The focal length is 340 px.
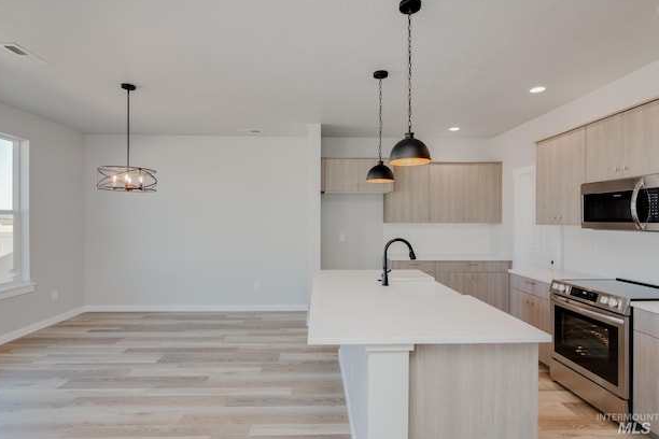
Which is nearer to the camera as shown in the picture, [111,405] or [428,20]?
[428,20]

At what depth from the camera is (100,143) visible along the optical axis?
5.09 meters

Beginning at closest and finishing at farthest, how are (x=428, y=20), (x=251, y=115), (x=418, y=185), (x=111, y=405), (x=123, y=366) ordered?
(x=428, y=20) → (x=111, y=405) → (x=123, y=366) → (x=251, y=115) → (x=418, y=185)

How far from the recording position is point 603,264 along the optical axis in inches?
123

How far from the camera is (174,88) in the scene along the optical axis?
3.27 meters

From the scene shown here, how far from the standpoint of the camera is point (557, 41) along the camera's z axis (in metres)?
2.35

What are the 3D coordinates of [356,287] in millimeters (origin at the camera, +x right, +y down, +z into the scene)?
(212, 526, 2573)

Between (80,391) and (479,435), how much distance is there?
303 cm

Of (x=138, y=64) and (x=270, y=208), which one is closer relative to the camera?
(x=138, y=64)

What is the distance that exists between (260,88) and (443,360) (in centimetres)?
281

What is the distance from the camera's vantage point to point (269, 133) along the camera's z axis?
4935 mm

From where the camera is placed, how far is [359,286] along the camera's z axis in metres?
2.62

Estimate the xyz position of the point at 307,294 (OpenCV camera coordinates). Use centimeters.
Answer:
(-33, 114, 511)

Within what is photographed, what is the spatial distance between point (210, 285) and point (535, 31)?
4855 mm

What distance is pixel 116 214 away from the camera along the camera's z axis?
507cm

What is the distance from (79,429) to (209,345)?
1501 mm

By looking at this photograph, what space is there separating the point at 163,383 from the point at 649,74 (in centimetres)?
475

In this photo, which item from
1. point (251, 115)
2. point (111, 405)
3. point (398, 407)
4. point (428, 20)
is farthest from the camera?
point (251, 115)

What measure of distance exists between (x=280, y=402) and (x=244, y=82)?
275cm

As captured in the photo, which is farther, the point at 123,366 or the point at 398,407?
the point at 123,366

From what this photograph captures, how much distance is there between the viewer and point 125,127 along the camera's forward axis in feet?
15.5

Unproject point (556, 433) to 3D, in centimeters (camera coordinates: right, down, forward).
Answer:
(152, 143, 222)

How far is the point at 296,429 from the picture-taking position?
225cm
